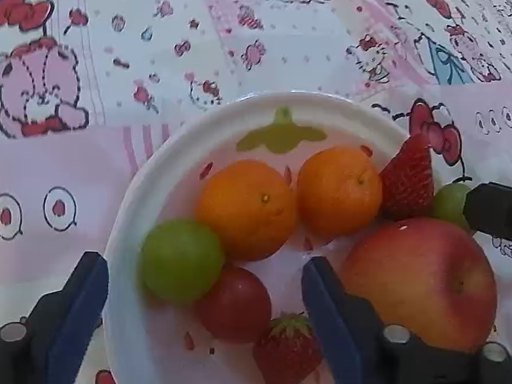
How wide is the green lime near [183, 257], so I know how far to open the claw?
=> approx. 31 millimeters
